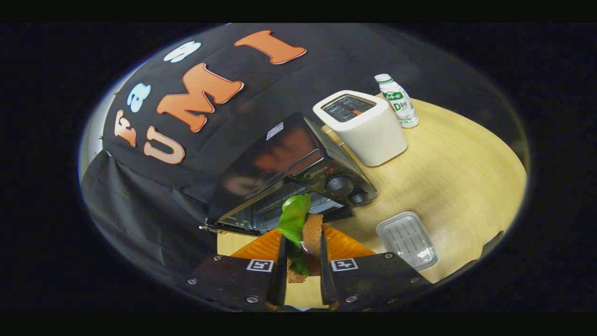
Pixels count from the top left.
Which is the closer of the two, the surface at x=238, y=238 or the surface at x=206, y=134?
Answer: the surface at x=238, y=238
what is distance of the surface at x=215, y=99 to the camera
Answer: approximately 21.5 inches
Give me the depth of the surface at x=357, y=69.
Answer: approximately 19.4 inches
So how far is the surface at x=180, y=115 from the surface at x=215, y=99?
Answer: approximately 8.8 inches
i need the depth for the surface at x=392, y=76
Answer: approximately 19.3 inches
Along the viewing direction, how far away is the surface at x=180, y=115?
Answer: approximately 21.7 inches
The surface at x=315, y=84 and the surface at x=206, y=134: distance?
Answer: approximately 22.3 inches
